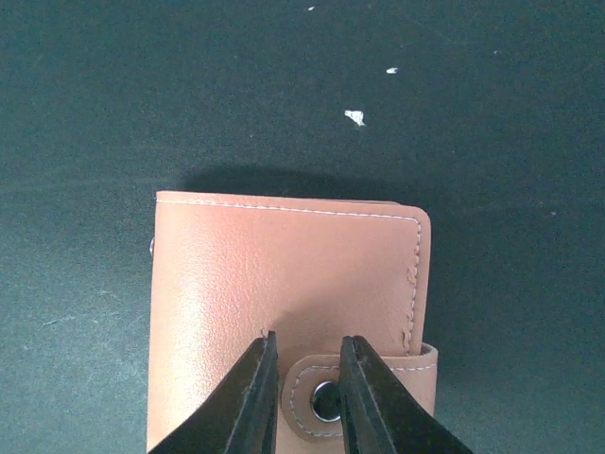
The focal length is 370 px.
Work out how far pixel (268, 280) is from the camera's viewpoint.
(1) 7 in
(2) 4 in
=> 2
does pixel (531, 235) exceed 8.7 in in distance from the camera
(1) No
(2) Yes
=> 1
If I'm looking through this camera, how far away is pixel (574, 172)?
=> 4 in
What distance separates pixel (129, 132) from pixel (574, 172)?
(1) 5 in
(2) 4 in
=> 1
